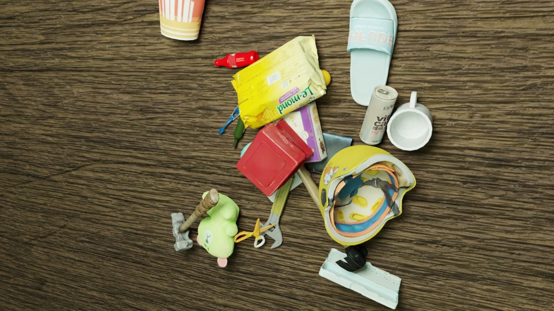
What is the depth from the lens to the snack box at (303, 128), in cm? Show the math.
Edge pixels: (296, 109), (321, 160)
True size across the view ~ 14.4 cm
Apparent size = sqrt((321 - 296)**2 + (160 - 109)**2) = 57 px
Focal length ~ 400 px
Distance from the camera = focal length * true size / apparent size = 400 * 14.4 / 57 = 101.1 cm
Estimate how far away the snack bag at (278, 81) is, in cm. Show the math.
Edge pixels: (238, 104), (318, 62)
True size across the view ~ 21.6 cm
Apparent size = sqrt((318 - 238)**2 + (104 - 62)**2) = 90 px
Distance from the camera = focal length * true size / apparent size = 400 * 21.6 / 90 = 96.0 cm
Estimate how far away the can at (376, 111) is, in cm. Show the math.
Edge pixels: (388, 86), (367, 144)
True size across the view ~ 14.1 cm
Apparent size = sqrt((388 - 367)**2 + (144 - 86)**2) = 62 px
Distance from the camera = focal length * true size / apparent size = 400 * 14.1 / 62 = 91.0 cm
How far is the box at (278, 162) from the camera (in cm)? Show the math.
Edge pixels: (296, 133), (249, 180)
True size across the view ~ 16.4 cm
Apparent size = sqrt((296 - 249)**2 + (180 - 133)**2) = 66 px
Distance from the camera = focal length * true size / apparent size = 400 * 16.4 / 66 = 99.4 cm
